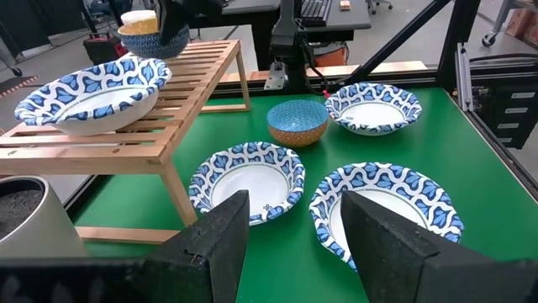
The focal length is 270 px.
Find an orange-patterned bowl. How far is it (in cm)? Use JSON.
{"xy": [298, 118], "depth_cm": 57.4}
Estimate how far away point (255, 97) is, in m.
0.731
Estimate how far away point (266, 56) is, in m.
1.056
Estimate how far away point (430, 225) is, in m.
0.352
